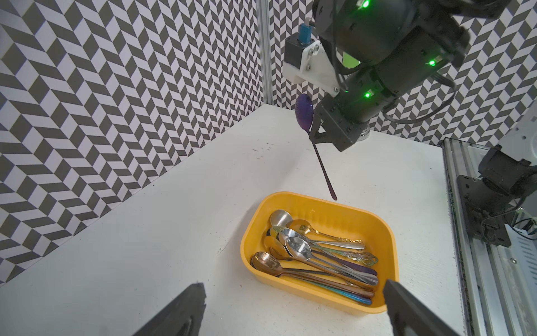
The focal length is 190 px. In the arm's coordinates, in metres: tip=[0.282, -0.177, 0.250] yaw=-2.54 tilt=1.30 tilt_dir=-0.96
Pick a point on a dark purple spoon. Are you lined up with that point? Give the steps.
Dark purple spoon: at (304, 111)
Where the gripper would land if lowered vertically: below the picture
Offset right in the picture ≈ 0.038 m
Offset up in the picture ≈ 0.259 m
Picture right, in the arm's axes = (cos(yaw), sin(yaw)) = (cos(-2.54), sin(-2.54)) = (-0.824, -0.566)
Picture up, in the arm's axes = (-sin(yaw), cos(yaw)) = (0.566, -0.824)
Move = offset right × picture right + offset up × picture up = 0.038 × (-0.824, -0.566) + 0.259 × (0.566, -0.824) = (0.115, -0.235) m
New position = tip + move = (0.282, -0.177) + (0.115, -0.235) = (0.397, -0.412) m
Length of the move = √(0.115² + (-0.235)²) = 0.262 m
Lined up (within 0.02 m)? 0.262 ≥ 0.02, so no
